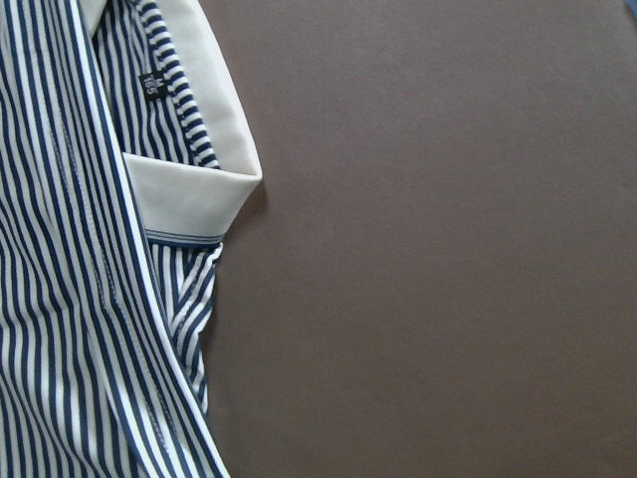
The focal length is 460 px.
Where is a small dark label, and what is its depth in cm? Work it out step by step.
Location: (153, 85)
Edge pixels: (150, 73), (157, 98)
Span in the image = √((157 − 150)² + (98 − 73)²) = 26 px
Actual span ≈ 1.4 cm
Distance = focal length × actual span / span in the image = 460 × 1.4 / 26 = 24.8 cm
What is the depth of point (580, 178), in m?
0.209
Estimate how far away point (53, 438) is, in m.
0.213
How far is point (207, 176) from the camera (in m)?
0.217
